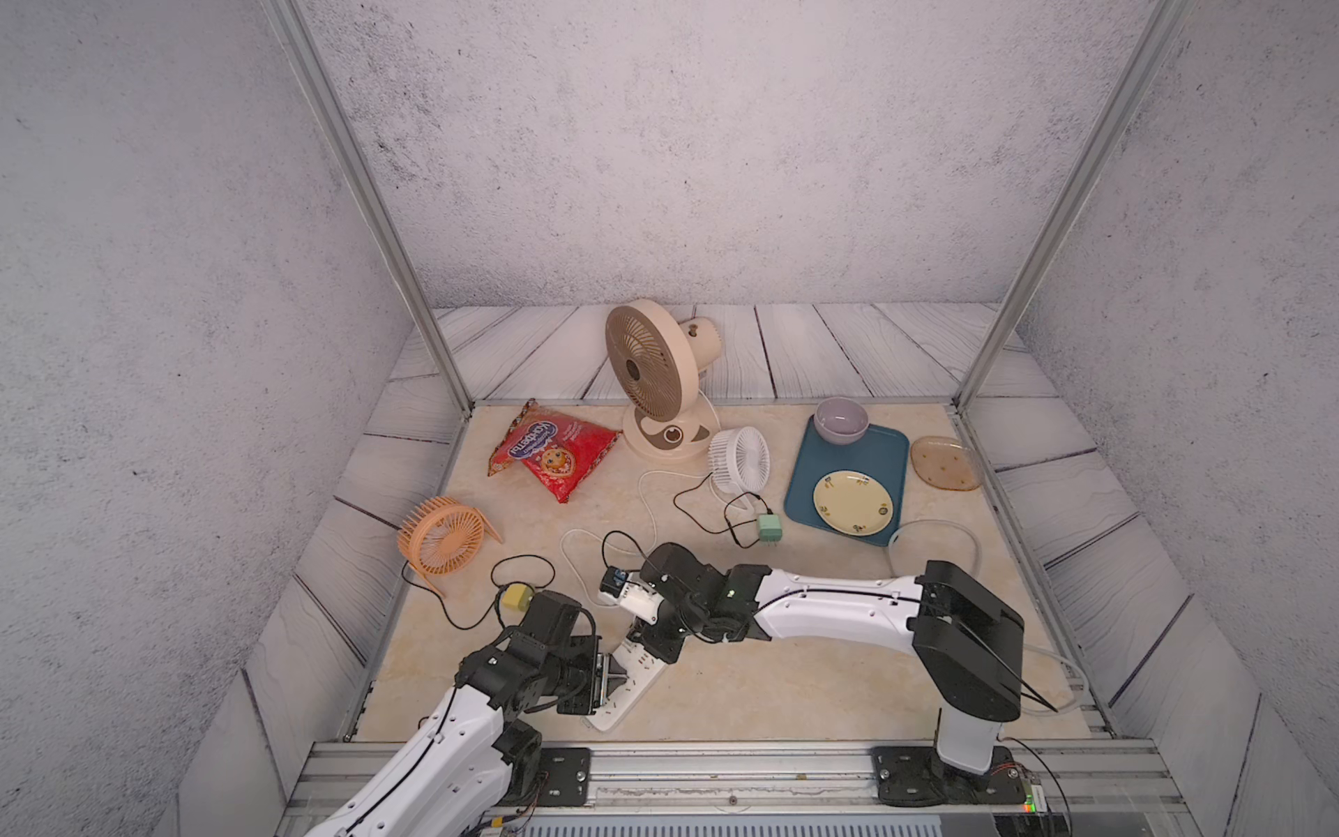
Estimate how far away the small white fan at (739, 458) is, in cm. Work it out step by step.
Edge pixels: (718, 489), (760, 428)
Physical size: about 14.8 cm
Size in pixels = sqrt((760 - 718)^2 + (489 - 428)^2) = 74 px
Focal length: about 530 px
Distance from the camera = focal length * physical size / size in pixels = 530 * 14.8 / 74 = 106.0 cm
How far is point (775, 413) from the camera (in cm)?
122.6
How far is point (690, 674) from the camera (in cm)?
84.2
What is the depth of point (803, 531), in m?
1.005
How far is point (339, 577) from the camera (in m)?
0.823
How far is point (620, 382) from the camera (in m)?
1.076
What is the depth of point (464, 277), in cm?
102.7
